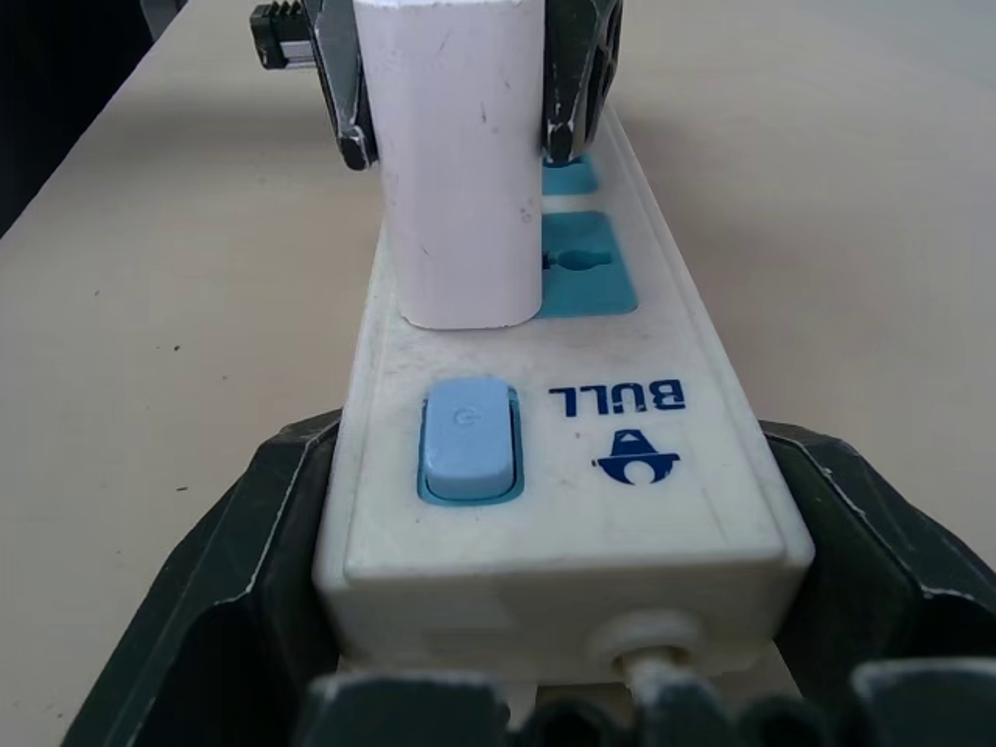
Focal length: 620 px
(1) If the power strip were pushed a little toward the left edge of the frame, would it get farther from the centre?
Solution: no
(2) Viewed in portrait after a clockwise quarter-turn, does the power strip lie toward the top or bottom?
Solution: bottom
